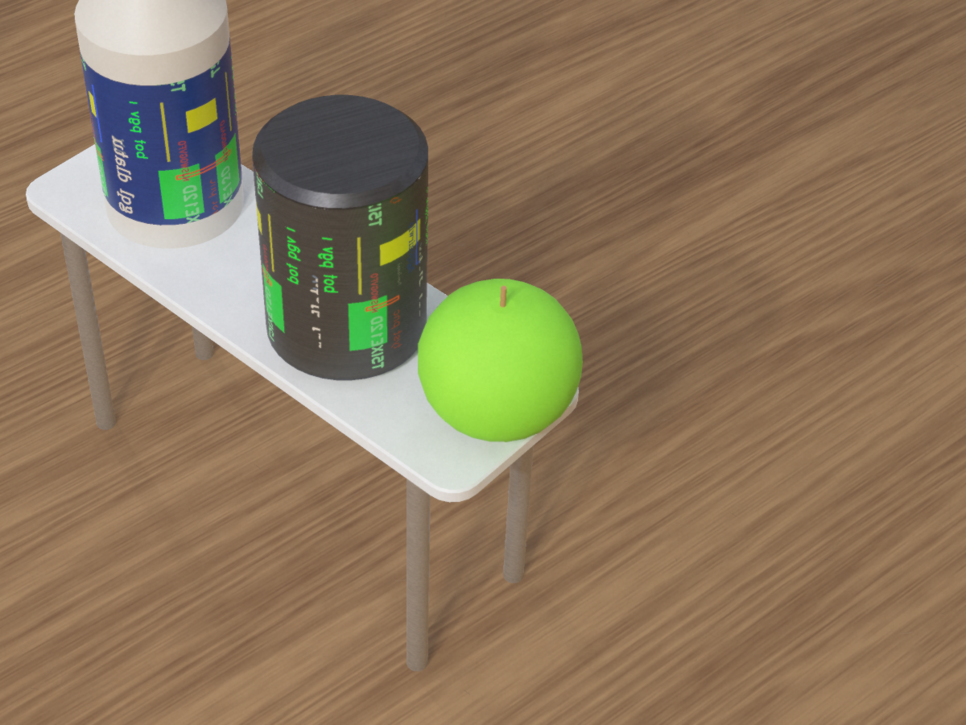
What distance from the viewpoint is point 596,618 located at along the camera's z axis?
2.948 ft

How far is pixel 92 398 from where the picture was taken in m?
0.962

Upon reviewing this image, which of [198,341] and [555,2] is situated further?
[555,2]

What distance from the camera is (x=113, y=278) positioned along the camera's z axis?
1062mm

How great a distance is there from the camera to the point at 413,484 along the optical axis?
0.770 metres

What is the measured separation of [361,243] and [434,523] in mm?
251

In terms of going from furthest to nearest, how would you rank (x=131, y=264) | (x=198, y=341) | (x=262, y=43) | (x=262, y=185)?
(x=262, y=43) > (x=198, y=341) > (x=131, y=264) > (x=262, y=185)

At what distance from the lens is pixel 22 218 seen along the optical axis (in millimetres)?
1097

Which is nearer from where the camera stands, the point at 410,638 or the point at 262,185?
the point at 262,185

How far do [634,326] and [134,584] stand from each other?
334mm

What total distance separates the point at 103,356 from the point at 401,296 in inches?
9.68

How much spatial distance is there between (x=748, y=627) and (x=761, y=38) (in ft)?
1.695

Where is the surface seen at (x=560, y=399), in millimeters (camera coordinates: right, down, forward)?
(33, 16, 740)

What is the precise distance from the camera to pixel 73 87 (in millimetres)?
1191

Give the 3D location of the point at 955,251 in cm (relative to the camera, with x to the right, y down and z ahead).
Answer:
(29.7, -7.0, 110.3)

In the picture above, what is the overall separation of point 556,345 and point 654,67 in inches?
21.30

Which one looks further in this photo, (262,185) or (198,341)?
(198,341)

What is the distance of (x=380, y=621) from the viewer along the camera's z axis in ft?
2.929

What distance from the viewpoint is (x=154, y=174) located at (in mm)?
815

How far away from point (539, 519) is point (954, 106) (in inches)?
18.61

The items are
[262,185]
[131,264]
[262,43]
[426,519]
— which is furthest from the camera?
[262,43]

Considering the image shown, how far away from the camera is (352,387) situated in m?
0.789

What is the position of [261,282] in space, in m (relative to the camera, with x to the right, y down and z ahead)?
(-0.106, -0.038, 0.835)
